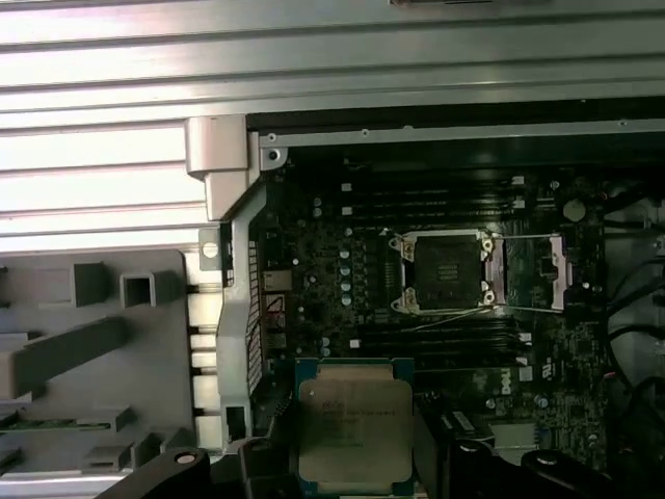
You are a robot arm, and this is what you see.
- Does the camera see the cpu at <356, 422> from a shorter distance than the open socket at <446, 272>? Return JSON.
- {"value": true}
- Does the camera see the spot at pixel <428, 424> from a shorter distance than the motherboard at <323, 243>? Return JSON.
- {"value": true}
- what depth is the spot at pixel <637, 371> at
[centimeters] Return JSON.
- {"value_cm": 38.1}
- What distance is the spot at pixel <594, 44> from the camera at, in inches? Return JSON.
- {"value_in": 15.0}
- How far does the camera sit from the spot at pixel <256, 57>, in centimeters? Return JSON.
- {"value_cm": 38.7}
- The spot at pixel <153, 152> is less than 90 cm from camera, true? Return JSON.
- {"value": true}
